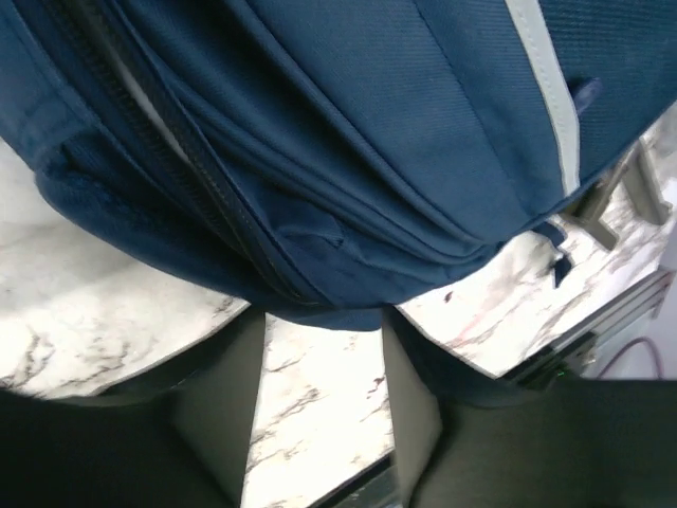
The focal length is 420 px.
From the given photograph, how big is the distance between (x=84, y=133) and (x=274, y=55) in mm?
56

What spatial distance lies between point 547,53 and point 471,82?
2.5cm

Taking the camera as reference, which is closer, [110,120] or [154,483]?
[154,483]

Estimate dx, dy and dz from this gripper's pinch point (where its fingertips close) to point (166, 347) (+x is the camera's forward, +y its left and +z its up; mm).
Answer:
(40, 74, -22)

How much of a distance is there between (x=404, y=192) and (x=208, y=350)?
76mm

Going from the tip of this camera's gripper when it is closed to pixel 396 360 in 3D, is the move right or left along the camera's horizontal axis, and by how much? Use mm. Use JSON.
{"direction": "right", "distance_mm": 21}

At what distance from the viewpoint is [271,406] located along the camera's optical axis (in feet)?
0.805

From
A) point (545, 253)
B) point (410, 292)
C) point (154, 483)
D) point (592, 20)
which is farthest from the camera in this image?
point (545, 253)

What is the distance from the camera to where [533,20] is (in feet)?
0.371

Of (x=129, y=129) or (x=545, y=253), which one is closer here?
(x=129, y=129)

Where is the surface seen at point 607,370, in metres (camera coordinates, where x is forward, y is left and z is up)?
(0.654, -0.424, -0.178)

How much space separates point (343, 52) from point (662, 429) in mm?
97

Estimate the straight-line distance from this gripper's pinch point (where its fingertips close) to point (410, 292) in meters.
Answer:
0.043

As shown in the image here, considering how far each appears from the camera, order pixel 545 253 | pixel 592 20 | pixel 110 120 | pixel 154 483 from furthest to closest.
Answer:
pixel 545 253, pixel 592 20, pixel 110 120, pixel 154 483

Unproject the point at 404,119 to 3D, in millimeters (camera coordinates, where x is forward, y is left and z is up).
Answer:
(118, -18, 40)

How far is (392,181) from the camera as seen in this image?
128mm

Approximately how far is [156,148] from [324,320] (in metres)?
0.084

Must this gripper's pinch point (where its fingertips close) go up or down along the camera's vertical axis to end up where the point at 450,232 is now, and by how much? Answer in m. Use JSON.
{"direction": "up", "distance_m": 0.029}

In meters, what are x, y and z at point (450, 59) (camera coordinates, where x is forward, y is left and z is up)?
(0.113, -0.030, 0.055)

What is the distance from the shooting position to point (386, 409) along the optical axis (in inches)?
12.70

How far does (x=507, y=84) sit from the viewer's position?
0.123 m

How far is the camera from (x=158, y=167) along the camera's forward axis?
0.111 m

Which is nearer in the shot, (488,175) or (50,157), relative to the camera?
(50,157)

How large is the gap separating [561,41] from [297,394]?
0.219m

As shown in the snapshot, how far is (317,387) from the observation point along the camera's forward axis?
0.865 feet

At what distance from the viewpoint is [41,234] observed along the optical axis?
14.3 cm

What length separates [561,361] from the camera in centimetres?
49.3
